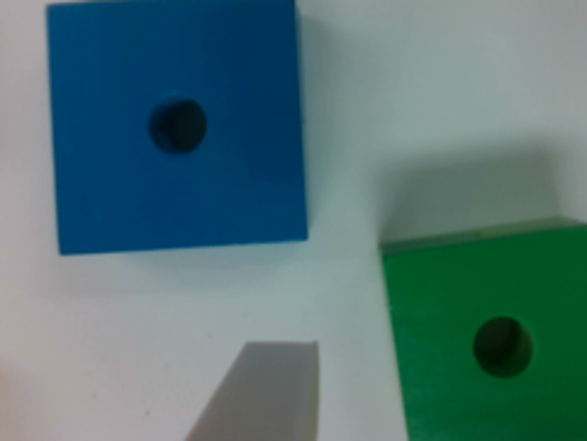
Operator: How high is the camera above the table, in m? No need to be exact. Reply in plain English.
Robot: The camera is at 0.24 m.
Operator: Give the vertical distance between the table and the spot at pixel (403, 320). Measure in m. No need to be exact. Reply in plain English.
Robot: It's 0.03 m up.
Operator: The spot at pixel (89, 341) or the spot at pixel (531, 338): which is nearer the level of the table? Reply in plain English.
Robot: The spot at pixel (89, 341) is lower.
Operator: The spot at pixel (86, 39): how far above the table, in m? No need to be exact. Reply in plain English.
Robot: Its height is 0.03 m.
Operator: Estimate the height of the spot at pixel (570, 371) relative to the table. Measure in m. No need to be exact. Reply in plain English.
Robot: It's 0.03 m up.
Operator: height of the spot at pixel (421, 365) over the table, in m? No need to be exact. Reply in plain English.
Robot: Its height is 0.03 m.
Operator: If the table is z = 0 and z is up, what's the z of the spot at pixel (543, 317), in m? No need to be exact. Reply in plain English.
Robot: It's 0.03 m up.
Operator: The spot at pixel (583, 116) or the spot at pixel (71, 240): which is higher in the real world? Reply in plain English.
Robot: The spot at pixel (71, 240) is higher.
